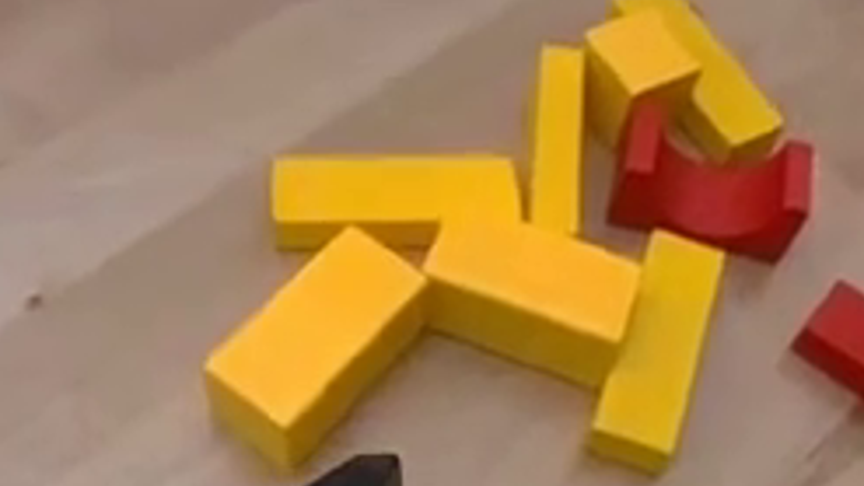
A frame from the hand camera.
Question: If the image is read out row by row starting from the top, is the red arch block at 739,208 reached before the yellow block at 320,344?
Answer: yes

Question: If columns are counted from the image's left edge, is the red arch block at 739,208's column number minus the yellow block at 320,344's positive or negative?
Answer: positive

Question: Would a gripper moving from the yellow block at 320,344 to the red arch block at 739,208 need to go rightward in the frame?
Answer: yes

